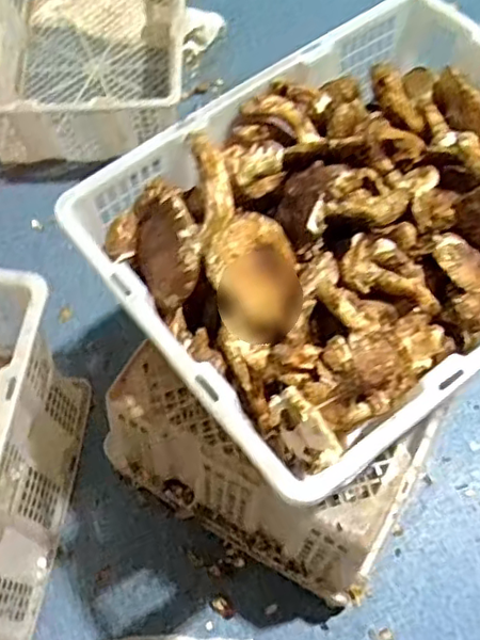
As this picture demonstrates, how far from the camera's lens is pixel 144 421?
67.0 cm

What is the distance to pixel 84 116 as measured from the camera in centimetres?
109.1

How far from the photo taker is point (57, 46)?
1214mm

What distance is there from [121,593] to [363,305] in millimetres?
484

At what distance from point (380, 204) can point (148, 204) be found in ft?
0.706

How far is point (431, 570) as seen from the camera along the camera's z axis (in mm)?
809

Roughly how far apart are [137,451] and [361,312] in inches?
13.79

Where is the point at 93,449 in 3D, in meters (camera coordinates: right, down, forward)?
(-0.198, 0.174, 0.878)

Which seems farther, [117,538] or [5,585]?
[117,538]

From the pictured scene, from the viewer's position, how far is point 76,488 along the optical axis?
858 mm

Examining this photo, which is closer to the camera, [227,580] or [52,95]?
[227,580]

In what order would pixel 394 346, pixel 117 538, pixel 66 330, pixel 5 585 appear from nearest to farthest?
pixel 394 346 → pixel 5 585 → pixel 117 538 → pixel 66 330

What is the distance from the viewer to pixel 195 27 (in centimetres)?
122.2

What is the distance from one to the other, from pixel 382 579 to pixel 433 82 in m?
0.587

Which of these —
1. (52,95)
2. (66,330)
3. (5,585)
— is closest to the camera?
(5,585)

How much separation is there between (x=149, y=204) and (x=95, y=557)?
48.5 cm

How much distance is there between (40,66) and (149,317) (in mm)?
871

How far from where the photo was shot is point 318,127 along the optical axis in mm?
669

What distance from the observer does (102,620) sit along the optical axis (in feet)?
2.609

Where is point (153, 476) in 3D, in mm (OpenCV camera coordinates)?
(-105, 188, 789)

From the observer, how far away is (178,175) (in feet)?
2.109

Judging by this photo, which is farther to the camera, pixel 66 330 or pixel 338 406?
pixel 66 330

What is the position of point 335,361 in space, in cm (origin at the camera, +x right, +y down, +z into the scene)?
(7.8, 3.4, 54.1)
